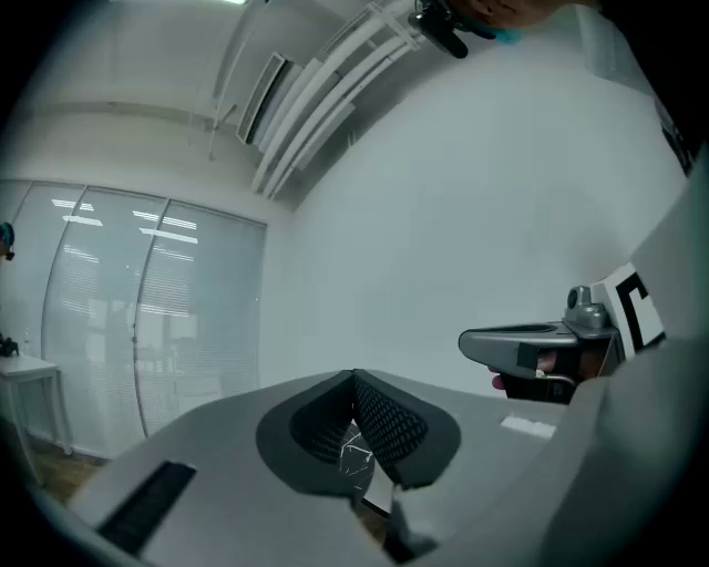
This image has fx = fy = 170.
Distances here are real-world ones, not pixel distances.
The distance from the spot at <407, 215> to the spot at <431, 294> is 0.39 m.
The distance from the spot at <304, 234> to the spot at <373, 217> is 0.92 m.
The distance from the spot at <279, 237> to the spot at <254, 197> is 0.58 m.
The spot at <373, 217> sits 0.91 m from the camera.
The spot at <254, 197> is at a depth of 1.65 m.
The distance between the lens and the spot at <431, 294> is 0.61 m.
The distance from the camera to the spot at <304, 234> exceeds that to the spot at <407, 215> by 0.84 m.
